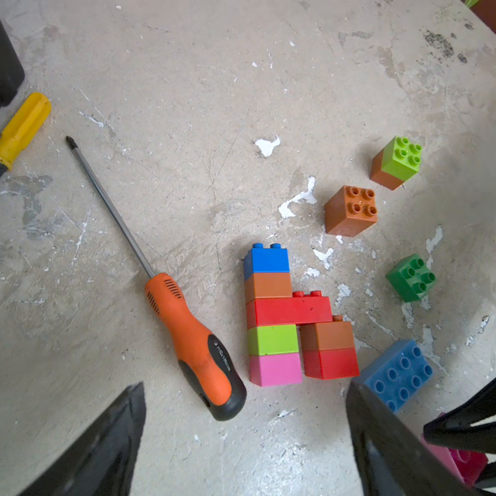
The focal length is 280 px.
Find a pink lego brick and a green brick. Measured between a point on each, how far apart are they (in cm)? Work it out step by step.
Pink lego brick: pixel (273, 369), depth ≈ 20.0 cm
Green brick: pixel (411, 277), depth ≈ 26.8 cm
Offset across the image ≈ 14.9 cm
Depth offset = 26.8 − 20.0 = 6.8 cm
Straight-line distance = √(offset across the image² + depth offset²) = √(14.9² + 6.8²) = 16.4 cm
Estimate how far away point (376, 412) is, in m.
0.078
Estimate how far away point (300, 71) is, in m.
0.353
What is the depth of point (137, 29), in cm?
31.3
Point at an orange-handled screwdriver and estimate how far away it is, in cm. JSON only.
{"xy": [201, 354], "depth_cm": 19.1}
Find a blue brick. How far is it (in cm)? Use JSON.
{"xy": [397, 374], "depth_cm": 23.0}
